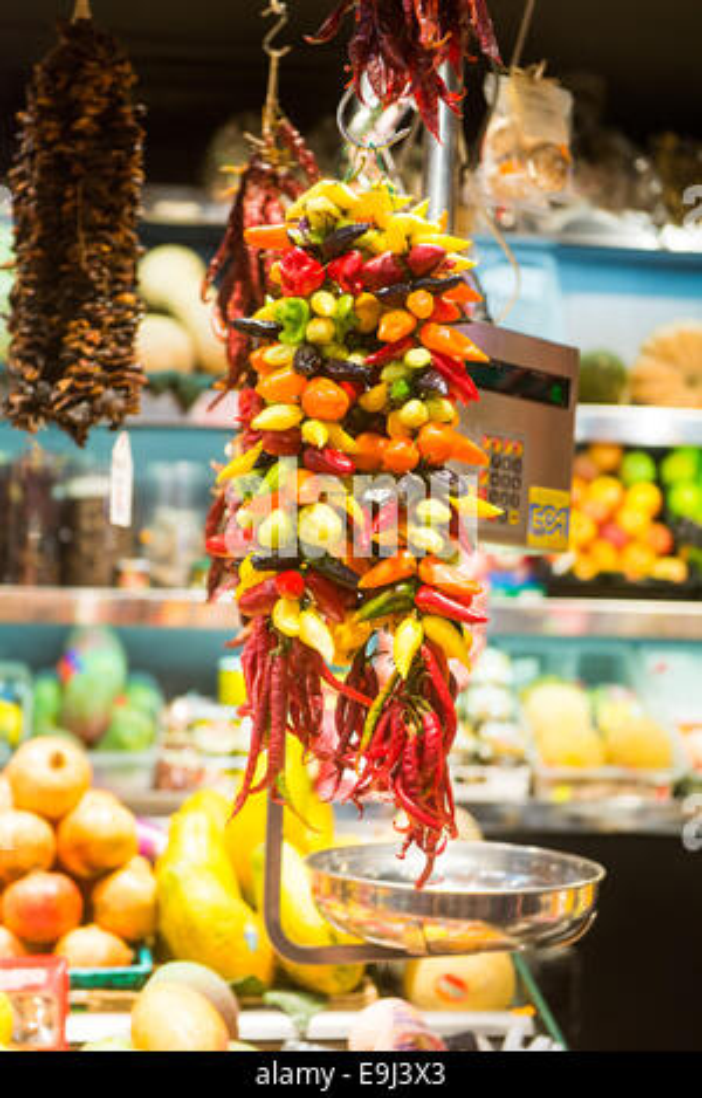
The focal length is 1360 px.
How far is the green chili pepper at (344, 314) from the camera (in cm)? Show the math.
Edges: (343, 294), (343, 338)
Physical span ≈ 3.9 cm
Apparent span = 338 - 294 = 44 px
Distance from the camera = focal length · physical span / apparent span = 1360 · 3.9 / 44 = 120.5 cm
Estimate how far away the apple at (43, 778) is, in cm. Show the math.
Edges: (4, 775), (92, 775)
Physical span ≈ 13.4 cm
Apparent span = 92 - 4 = 88 px
Distance from the camera = focal length · physical span / apparent span = 1360 · 13.4 / 88 = 207.1 cm
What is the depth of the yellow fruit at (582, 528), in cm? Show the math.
Edges: (582, 512), (581, 548)
Physical span ≈ 10.0 cm
Apparent span = √((582 - 581)² + (548 - 512)²) = 36 px
Distance from the camera = focal length · physical span / apparent span = 1360 · 10.0 / 36 = 377.8 cm
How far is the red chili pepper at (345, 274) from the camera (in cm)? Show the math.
Edges: (352, 250), (352, 294)
Physical span ≈ 3.9 cm
Apparent span = 294 - 250 = 44 px
Distance from the camera = focal length · physical span / apparent span = 1360 · 3.9 / 44 = 120.5 cm
